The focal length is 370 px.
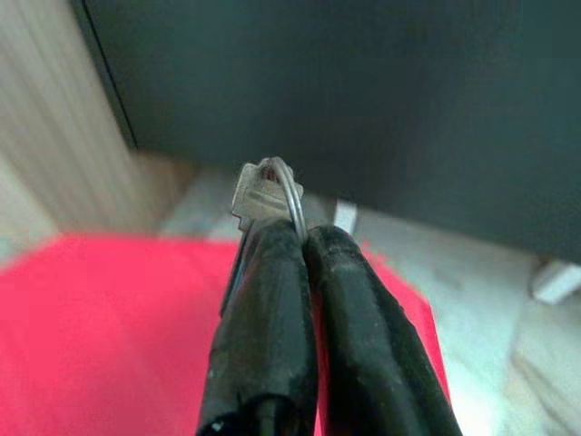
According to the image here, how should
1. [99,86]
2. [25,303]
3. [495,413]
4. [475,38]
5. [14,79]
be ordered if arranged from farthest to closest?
[495,413]
[99,86]
[14,79]
[475,38]
[25,303]

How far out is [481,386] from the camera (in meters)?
0.615

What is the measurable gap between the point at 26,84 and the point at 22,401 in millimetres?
366

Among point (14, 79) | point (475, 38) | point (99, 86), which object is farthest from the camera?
point (99, 86)

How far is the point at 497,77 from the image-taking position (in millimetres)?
350

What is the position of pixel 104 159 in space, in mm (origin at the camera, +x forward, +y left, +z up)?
(543, 268, 78)

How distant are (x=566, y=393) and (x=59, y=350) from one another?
0.760m

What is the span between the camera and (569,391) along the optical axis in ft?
2.017

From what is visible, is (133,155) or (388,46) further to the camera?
(133,155)

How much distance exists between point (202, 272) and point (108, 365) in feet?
0.215

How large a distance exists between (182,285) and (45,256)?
87 mm

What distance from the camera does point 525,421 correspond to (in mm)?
585

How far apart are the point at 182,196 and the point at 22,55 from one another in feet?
1.433

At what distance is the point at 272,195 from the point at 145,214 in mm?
628

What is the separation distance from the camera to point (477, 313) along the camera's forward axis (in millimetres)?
698

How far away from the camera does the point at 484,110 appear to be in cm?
37.9

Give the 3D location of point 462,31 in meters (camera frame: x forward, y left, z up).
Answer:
(0.330, -0.159, 0.164)

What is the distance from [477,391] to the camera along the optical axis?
24.09 inches

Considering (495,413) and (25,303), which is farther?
(495,413)

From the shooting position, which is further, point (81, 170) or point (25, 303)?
point (81, 170)

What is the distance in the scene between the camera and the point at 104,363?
0.586 ft

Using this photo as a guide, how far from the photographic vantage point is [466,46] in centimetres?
33.9

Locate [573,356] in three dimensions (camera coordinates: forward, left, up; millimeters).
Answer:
(651, -512, -257)
